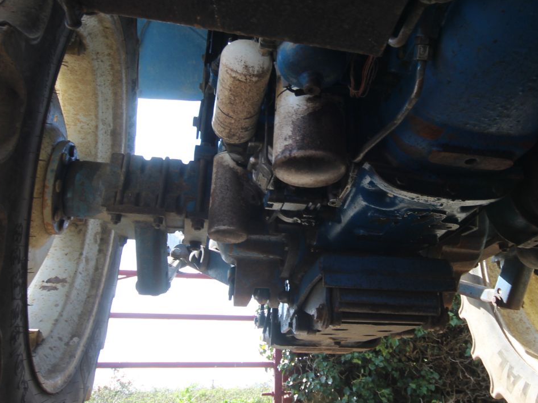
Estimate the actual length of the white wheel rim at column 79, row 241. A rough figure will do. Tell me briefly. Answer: In real life, the white wheel rim at column 79, row 241 is about 0.9 m long.
